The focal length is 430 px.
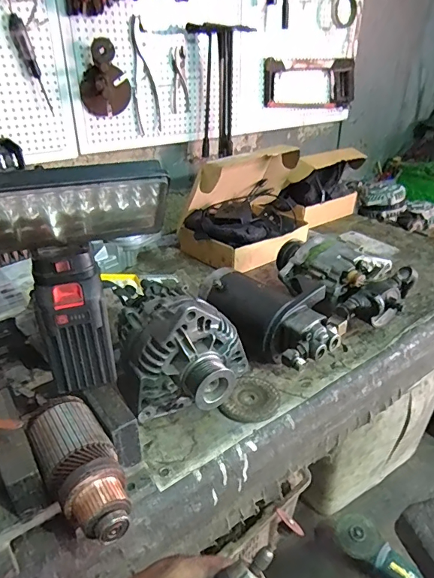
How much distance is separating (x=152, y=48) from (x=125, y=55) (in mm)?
69

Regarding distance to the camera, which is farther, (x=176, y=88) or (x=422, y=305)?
(x=176, y=88)

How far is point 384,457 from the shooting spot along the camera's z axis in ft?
3.48

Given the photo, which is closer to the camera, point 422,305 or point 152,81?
point 422,305

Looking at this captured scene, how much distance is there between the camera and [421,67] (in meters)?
1.75

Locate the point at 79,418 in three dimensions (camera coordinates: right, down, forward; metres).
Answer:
(-0.150, 0.142, 0.468)

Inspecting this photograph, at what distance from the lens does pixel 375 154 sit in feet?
5.88

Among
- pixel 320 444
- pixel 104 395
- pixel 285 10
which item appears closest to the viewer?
pixel 104 395

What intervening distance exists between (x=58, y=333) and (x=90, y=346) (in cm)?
4.0

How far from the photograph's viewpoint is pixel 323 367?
0.72 m

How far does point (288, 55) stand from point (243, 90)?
18.0 cm

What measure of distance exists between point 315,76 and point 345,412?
3.572 ft

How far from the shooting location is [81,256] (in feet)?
1.52

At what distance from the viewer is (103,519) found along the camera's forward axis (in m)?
0.39

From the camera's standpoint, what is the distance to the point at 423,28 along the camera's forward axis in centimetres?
165.4

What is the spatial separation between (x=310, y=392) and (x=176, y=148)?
0.81 metres

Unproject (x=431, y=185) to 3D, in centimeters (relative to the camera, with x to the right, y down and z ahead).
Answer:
(86.2, -41.5, 172.1)

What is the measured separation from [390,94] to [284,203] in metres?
0.83

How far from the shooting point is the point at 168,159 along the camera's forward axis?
1.21 m

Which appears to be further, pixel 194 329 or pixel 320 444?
pixel 320 444

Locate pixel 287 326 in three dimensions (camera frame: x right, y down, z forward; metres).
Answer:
(0.109, 0.058, 0.660)

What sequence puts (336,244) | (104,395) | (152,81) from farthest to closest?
(152,81), (336,244), (104,395)

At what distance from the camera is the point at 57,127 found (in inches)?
37.51
